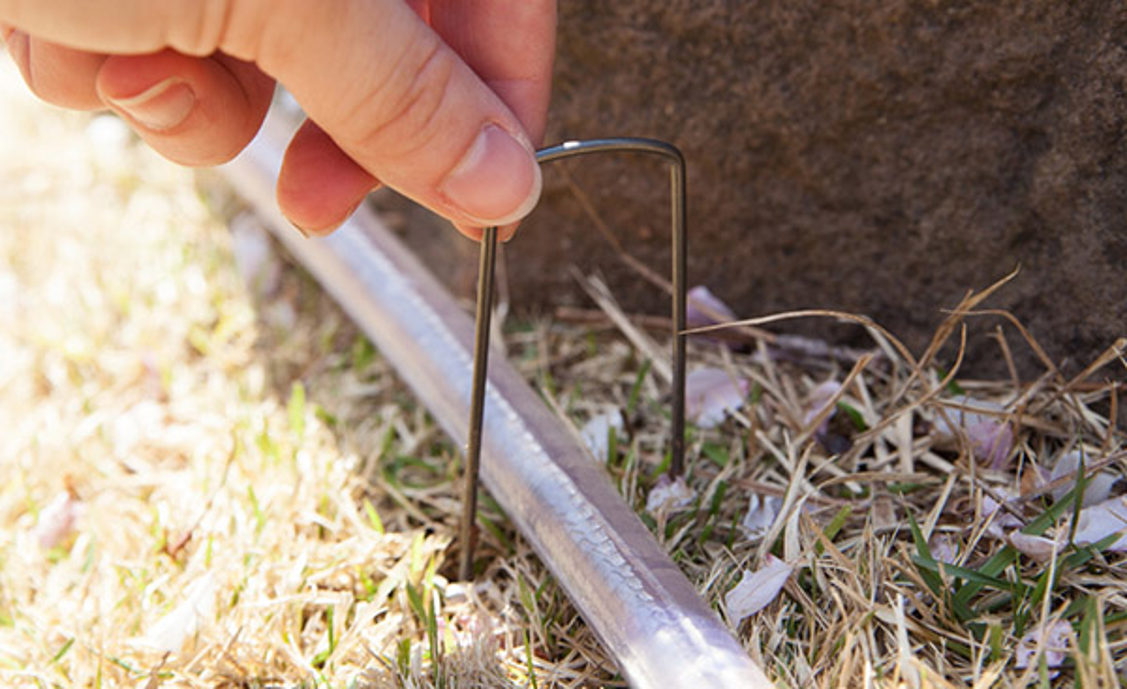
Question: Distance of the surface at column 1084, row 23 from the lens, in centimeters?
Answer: About 30.4 centimeters from the camera.

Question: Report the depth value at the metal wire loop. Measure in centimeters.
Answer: Somewhere near 28.2 centimeters.

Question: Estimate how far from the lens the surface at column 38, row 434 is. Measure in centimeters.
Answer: I'd say 36.7 centimeters.

